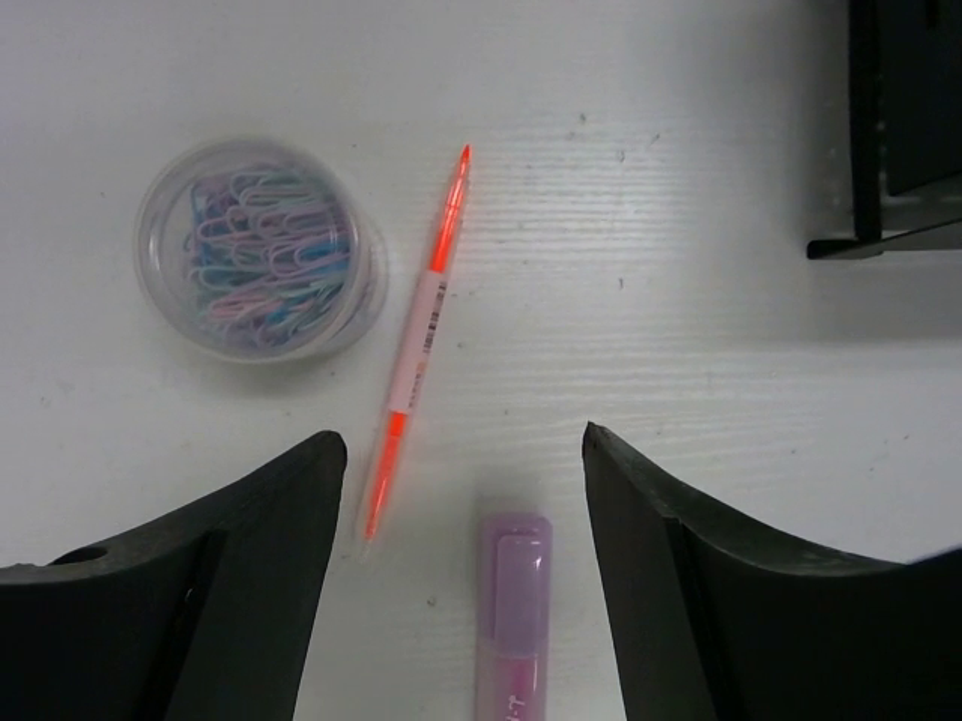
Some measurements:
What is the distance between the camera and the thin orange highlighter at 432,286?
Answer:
roughly 20.4 centimeters
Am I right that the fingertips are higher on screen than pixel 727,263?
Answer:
no
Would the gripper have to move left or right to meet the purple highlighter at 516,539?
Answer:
right
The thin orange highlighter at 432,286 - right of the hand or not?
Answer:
no
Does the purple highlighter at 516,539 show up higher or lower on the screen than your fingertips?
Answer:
lower
